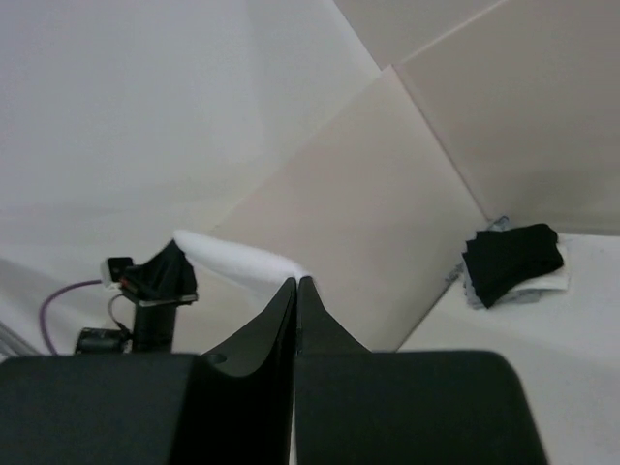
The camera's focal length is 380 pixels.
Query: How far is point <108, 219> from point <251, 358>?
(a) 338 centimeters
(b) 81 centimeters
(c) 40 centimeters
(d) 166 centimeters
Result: (b) 81 centimeters
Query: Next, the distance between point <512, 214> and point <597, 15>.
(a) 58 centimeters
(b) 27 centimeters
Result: (a) 58 centimeters
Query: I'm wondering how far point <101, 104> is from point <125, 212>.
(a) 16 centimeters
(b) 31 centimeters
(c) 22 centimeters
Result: (c) 22 centimeters
